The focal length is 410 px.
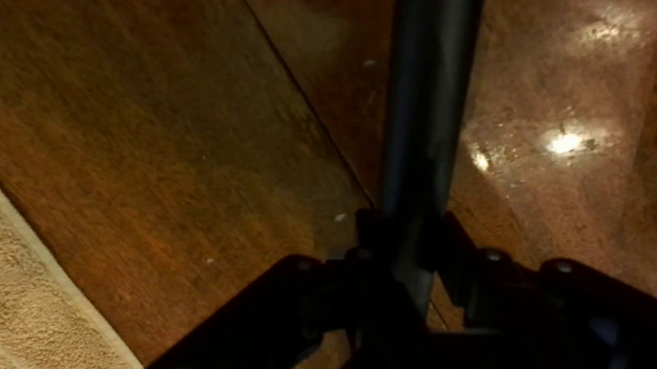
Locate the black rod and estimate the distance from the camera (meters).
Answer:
(428,100), 0.132 meters

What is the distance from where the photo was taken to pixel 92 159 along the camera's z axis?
19.1 cm

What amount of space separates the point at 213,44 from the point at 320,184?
7.5 centimetres

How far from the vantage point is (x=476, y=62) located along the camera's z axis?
167mm

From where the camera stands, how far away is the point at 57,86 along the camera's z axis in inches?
6.97

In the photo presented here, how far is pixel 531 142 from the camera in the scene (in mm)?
180

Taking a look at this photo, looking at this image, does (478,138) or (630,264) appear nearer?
(478,138)

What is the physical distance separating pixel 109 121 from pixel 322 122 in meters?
0.094

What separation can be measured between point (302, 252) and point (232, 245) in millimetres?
36

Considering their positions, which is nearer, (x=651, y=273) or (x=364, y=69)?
(x=364, y=69)

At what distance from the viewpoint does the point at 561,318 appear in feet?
0.301

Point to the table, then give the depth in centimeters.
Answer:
(188, 175), 19.3 centimeters

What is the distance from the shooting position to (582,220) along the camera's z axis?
0.196 m

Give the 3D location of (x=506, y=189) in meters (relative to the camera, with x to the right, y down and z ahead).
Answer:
(0.081, 0.002, 0.190)

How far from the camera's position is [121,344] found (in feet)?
0.776

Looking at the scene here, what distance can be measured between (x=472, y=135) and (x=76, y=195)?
186 millimetres

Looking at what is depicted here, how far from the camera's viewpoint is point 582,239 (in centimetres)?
20.0

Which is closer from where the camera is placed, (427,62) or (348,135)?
(427,62)

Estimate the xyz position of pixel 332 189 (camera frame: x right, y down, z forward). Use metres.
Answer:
(0.002, 0.002, 0.193)
